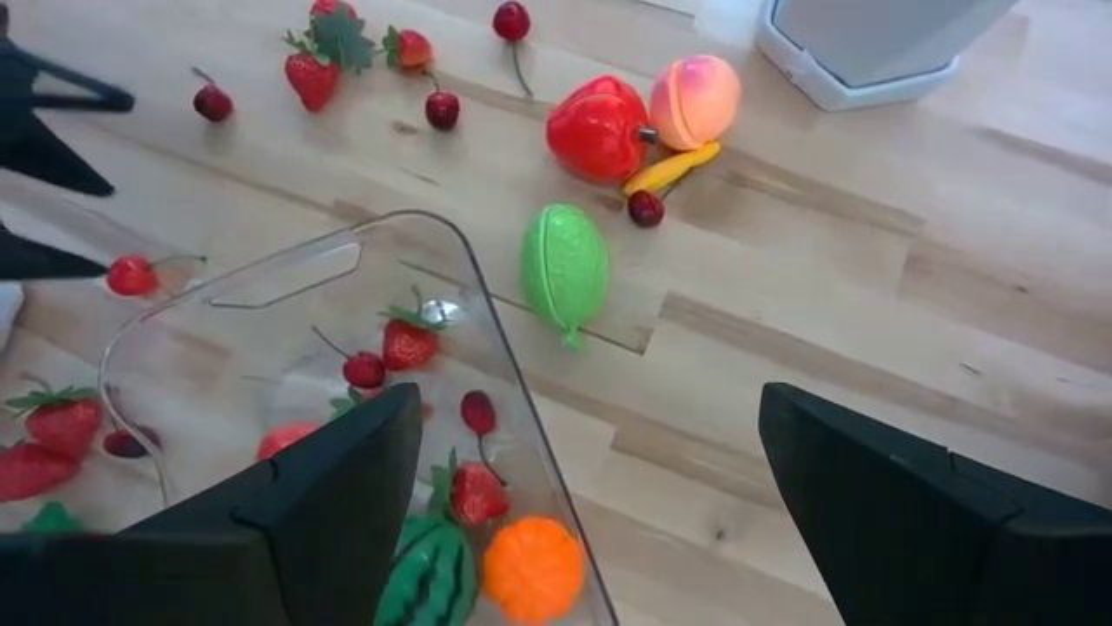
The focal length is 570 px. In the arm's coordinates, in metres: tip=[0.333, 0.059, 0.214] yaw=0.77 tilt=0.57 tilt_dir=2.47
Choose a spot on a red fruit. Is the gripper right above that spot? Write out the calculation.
Red fruit: at (37, 468)
Spot straight below the gripper: (605, 417)
Gap right in the picture ≈ -0.326 m
Gap up in the picture ≈ -0.030 m
Picture right, in the arm's axes = (cos(yaw), sin(yaw)) = (cos(0.77), sin(0.77)) = (0.718, 0.696)
Picture up, in the arm's axes = (-sin(yaw), cos(yaw)) = (-0.696, 0.718)
Move = gap right × picture right + gap up × picture up = -0.326 × (0.718, 0.696) + (-0.030) × (-0.696, 0.718) = (-0.213, -0.248) m
New position = tip + move = (0.333, 0.059) + (-0.213, -0.248) = (0.120, -0.189) m
Length of the move = √((-0.213)² + (-0.248)²) = 0.327 m
Lined up (within 0.02 m)? 0.327 ≥ 0.02, so no
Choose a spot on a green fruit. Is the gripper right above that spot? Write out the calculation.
Green fruit: at (565, 258)
Spot straight below the gripper: (605, 417)
Gap right in the picture ≈ -0.020 m
Gap up in the picture ≈ 0.084 m
Picture right, in the arm's axes = (cos(yaw), sin(yaw)) = (cos(0.77), sin(0.77)) = (0.718, 0.696)
Picture up, in the arm's axes = (-sin(yaw), cos(yaw)) = (-0.696, 0.718)
Move = gap right × picture right + gap up × picture up = -0.020 × (0.718, 0.696) + 0.084 × (-0.696, 0.718) = (-0.073, 0.046) m
New position = tip + move = (0.333, 0.059) + (-0.073, 0.046) = (0.260, 0.105) m
Length of the move = √((-0.073)² + 0.046²) = 0.086 m
Lined up (within 0.02 m)? 0.086 ≥ 0.02, so no
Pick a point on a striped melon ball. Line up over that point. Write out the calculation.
Striped melon ball: at (430, 592)
Spot straight below the gripper: (605, 417)
Gap right in the picture ≈ -0.082 m
Gap up in the picture ≈ -0.080 m
Picture right, in the arm's axes = (cos(yaw), sin(yaw)) = (cos(0.77), sin(0.77)) = (0.718, 0.696)
Picture up, in the arm's axes = (-sin(yaw), cos(yaw)) = (-0.696, 0.718)
Move = gap right × picture right + gap up × picture up = -0.082 × (0.718, 0.696) + (-0.080) × (-0.696, 0.718) = (-0.003, -0.115) m
New position = tip + move = (0.333, 0.059) + (-0.003, -0.115) = (0.330, -0.056) m
Length of the move = √((-0.003)² + (-0.115)²) = 0.115 m
Lined up before the move (within 0.02 m)? 0.115 ≥ 0.02, so no
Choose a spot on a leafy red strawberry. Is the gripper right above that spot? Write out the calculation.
Leafy red strawberry: at (63, 419)
Spot straight below the gripper: (605, 417)
Gap right in the picture ≈ -0.312 m
Gap up in the picture ≈ -0.003 m
Picture right, in the arm's axes = (cos(yaw), sin(yaw)) = (cos(0.77), sin(0.77)) = (0.718, 0.696)
Picture up, in the arm's axes = (-sin(yaw), cos(yaw)) = (-0.696, 0.718)
Move = gap right × picture right + gap up × picture up = -0.312 × (0.718, 0.696) + (-0.003) × (-0.696, 0.718) = (-0.222, -0.219) m
New position = tip + move = (0.333, 0.059) + (-0.222, -0.219) = (0.111, -0.160) m
Length of the move = √((-0.222)² + (-0.219)²) = 0.312 m
Lined up (within 0.02 m)? 0.312 ≥ 0.02, so no
